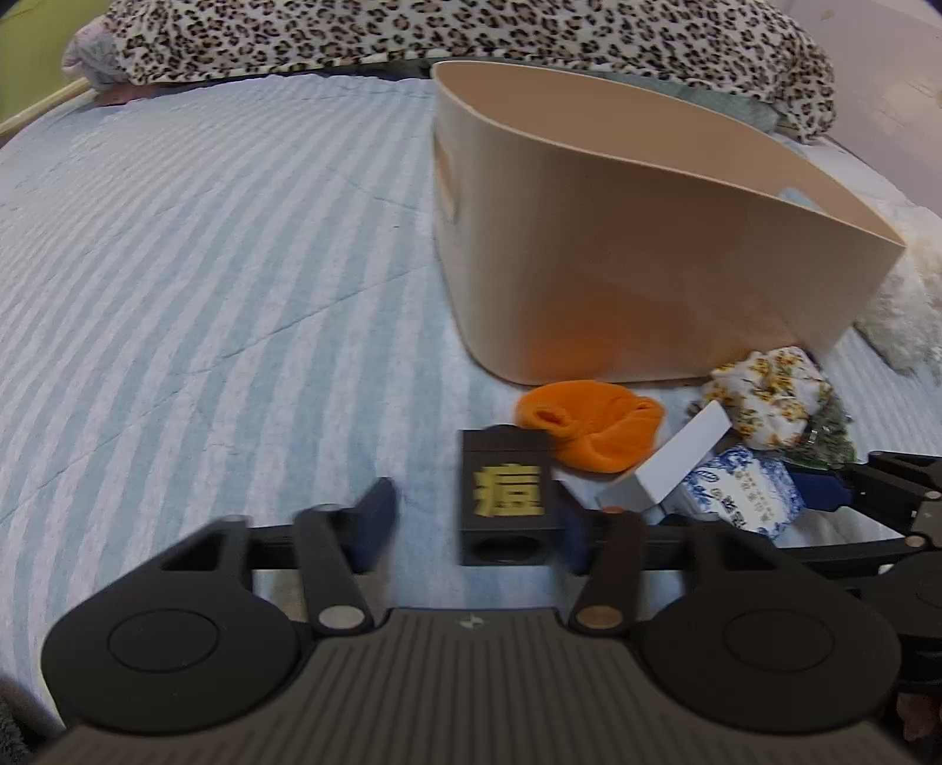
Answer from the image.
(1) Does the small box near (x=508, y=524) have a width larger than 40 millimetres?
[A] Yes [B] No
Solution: [B]
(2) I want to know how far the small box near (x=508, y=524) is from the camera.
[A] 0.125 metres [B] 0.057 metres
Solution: [A]
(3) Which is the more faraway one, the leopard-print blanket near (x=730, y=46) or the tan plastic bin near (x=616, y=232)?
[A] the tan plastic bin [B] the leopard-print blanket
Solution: [B]
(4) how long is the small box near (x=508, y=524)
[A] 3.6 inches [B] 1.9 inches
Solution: [B]
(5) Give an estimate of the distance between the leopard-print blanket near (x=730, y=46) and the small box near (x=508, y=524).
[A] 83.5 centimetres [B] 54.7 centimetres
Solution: [A]
